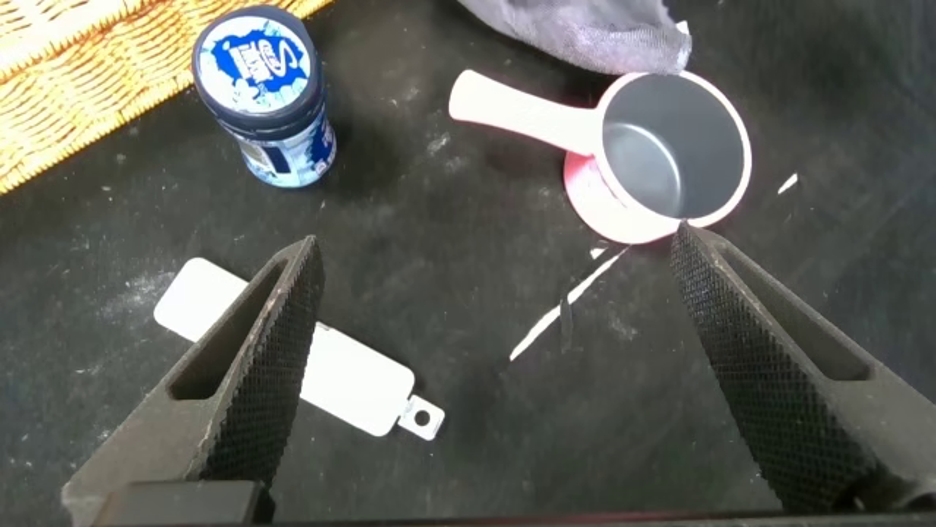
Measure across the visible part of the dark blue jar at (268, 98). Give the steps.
Real size ~ 4.5 cm
Endpoints: (217, 119), (324, 76)
Size in the image = sqrt((324 - 217)**2 + (119 - 76)**2) = 115 px
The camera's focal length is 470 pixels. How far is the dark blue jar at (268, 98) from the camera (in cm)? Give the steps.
Depth = focal length * real size / size in the image = 470 * 4.5 / 115 = 18.4 cm
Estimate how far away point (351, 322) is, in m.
0.25
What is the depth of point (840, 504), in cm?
6.9
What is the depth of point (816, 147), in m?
0.32
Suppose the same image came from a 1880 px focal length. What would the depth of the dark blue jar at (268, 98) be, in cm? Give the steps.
Depth = focal length * real size / size in the image = 1880 * 4.5 / 115 = 73.6 cm
